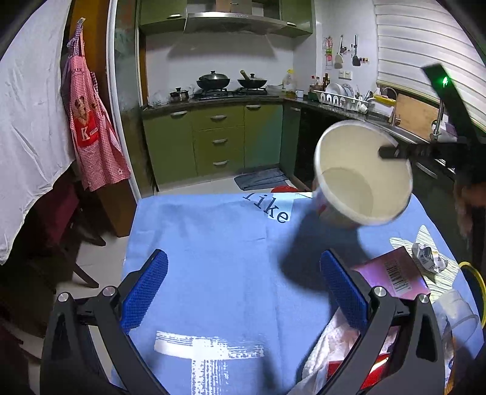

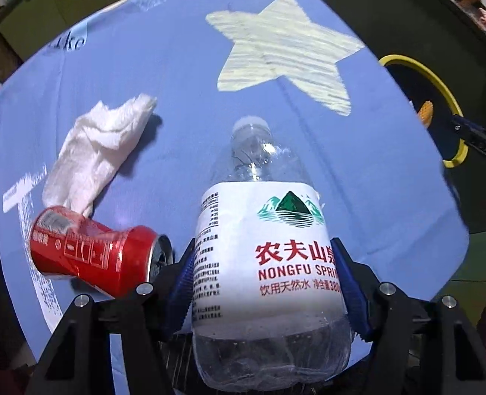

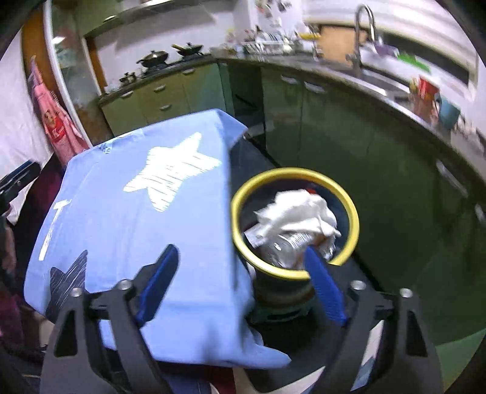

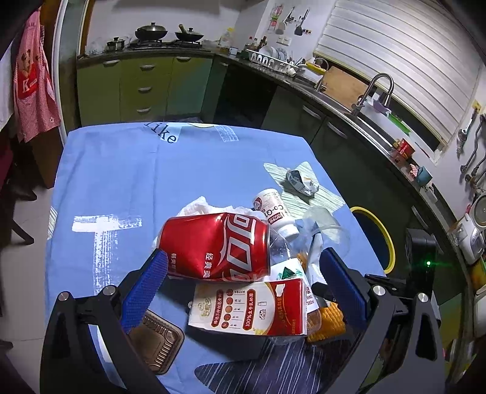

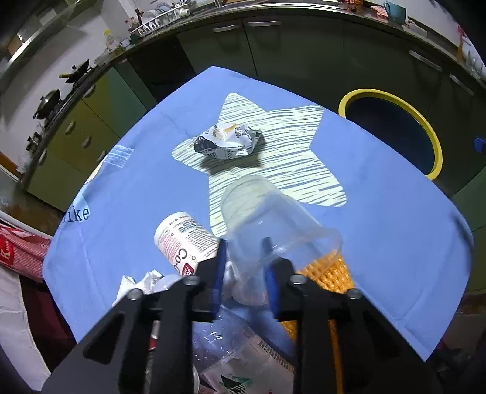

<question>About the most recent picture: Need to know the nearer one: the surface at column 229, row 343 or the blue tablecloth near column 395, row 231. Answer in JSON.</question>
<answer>{"result": "surface at column 229, row 343"}</answer>
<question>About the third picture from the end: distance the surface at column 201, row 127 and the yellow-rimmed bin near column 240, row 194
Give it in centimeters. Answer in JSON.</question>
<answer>{"result_cm": 22.4}</answer>
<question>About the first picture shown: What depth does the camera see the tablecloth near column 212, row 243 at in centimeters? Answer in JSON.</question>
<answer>{"result_cm": 26.8}</answer>
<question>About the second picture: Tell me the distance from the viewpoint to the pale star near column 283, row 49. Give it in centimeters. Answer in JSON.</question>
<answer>{"result_cm": 22.8}</answer>
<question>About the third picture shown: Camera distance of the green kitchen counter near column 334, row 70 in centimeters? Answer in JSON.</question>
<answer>{"result_cm": 63.5}</answer>
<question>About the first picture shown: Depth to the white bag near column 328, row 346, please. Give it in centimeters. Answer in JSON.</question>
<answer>{"result_cm": 12.1}</answer>
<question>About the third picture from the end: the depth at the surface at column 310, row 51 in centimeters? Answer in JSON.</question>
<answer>{"result_cm": 107.5}</answer>
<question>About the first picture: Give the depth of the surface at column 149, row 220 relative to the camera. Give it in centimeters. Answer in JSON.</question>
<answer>{"result_cm": 30.0}</answer>
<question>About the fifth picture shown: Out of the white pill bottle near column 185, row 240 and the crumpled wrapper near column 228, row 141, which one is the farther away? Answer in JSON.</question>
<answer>{"result": "crumpled wrapper"}</answer>
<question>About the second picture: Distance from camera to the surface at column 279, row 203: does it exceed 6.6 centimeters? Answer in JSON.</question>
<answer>{"result": true}</answer>
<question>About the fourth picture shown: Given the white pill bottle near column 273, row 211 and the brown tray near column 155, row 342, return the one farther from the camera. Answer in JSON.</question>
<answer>{"result": "white pill bottle"}</answer>
